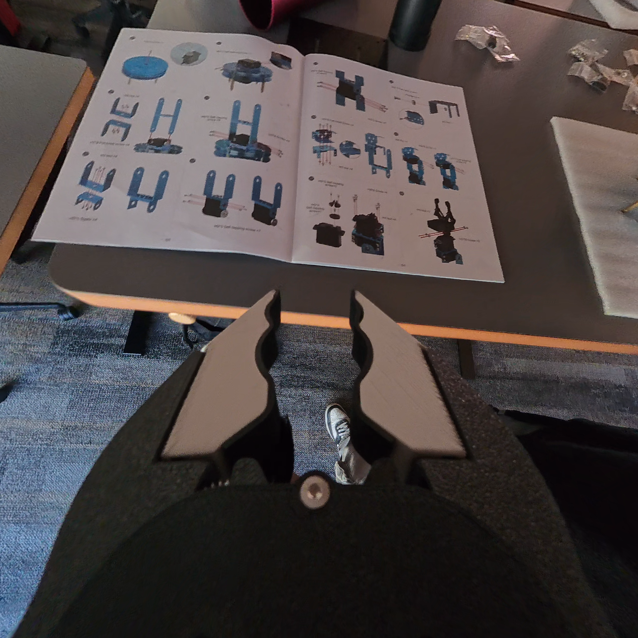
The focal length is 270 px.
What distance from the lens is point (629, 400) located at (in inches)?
57.58

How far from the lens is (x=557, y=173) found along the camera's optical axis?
1.073 feet

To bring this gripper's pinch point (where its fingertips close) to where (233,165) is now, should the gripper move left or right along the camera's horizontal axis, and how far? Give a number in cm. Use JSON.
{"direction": "left", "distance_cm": 8.1}

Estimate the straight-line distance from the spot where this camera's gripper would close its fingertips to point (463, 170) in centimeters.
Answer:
27.4

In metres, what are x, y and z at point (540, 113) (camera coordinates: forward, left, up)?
(0.361, -0.299, 0.277)

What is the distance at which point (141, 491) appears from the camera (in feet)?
0.180

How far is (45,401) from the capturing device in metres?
1.100

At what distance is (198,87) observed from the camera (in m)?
0.281

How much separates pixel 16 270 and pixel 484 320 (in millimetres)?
1859

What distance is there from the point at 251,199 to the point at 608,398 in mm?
2098

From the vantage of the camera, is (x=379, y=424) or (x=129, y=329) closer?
(x=379, y=424)

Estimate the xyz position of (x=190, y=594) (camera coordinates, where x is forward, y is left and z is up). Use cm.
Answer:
(4.0, 1.9, -4.1)

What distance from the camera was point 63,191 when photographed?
23.2 cm

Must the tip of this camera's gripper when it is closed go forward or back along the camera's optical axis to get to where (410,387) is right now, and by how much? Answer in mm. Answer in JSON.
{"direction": "back", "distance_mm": 74}

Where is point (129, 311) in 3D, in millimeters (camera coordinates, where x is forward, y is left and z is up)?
(1250, 886, 36)

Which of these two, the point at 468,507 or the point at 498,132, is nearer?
the point at 468,507

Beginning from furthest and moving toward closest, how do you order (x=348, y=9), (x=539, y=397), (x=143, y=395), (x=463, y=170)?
(x=539, y=397) > (x=143, y=395) > (x=348, y=9) > (x=463, y=170)

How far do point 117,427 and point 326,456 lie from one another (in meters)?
0.879

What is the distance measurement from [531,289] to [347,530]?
1.018 feet

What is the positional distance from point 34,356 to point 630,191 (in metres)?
1.820

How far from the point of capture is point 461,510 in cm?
4.9

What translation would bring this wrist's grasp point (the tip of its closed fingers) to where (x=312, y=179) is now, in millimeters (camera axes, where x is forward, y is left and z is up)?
(114, 7, 125)

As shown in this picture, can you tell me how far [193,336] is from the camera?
1224mm

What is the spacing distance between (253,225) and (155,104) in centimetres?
17.5

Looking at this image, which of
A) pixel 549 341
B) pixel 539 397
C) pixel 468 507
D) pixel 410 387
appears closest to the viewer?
pixel 468 507

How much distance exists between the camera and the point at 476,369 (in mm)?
1399

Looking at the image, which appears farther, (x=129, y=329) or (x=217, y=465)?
(x=129, y=329)
